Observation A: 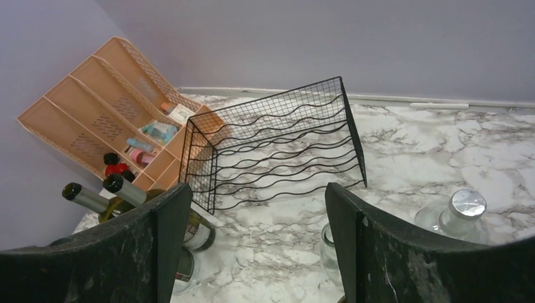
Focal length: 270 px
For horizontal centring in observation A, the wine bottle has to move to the right.
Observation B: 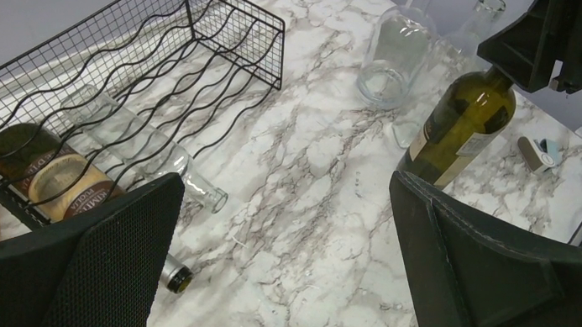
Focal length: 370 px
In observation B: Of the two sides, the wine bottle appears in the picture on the left.
